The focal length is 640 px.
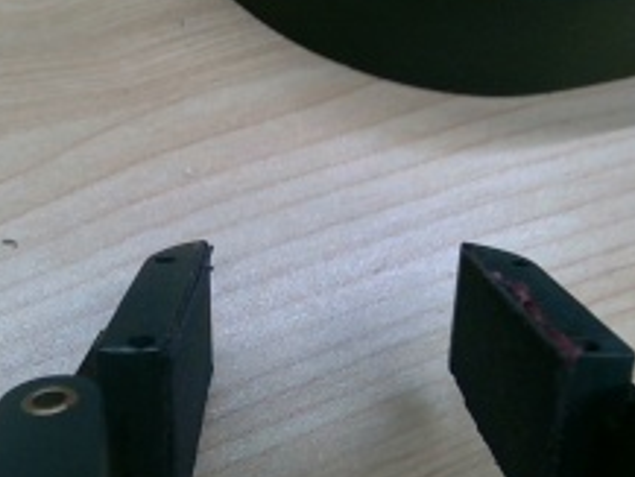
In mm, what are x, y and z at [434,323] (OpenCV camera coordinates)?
(22, 16, 124)

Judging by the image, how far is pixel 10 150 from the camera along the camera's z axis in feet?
0.42

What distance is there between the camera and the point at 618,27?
148 mm

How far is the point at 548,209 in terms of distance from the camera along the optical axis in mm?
144

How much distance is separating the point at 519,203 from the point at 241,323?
0.224ft

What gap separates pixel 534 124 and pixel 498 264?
0.08 meters

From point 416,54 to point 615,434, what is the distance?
0.10 meters

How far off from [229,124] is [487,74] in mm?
61

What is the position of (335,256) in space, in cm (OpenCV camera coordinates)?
(0.3, 0.4, 12.8)

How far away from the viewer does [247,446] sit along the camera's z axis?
0.10 metres

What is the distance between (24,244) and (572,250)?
112mm

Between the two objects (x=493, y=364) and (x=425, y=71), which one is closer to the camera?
(x=493, y=364)

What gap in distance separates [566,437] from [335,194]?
75mm

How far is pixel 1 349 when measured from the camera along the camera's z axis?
4.17 inches

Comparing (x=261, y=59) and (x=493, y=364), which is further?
(x=261, y=59)

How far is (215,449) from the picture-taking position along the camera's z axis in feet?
0.34

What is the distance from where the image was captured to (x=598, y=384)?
7.1cm

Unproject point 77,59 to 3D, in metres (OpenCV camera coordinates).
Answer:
(-0.055, -0.041, 0.143)

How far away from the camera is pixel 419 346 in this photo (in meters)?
0.12

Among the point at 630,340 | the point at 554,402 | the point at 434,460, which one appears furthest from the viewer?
the point at 630,340

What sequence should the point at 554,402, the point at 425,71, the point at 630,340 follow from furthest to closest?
the point at 425,71 > the point at 630,340 > the point at 554,402

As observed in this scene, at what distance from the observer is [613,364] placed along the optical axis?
0.07 metres

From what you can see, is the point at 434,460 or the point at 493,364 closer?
the point at 493,364
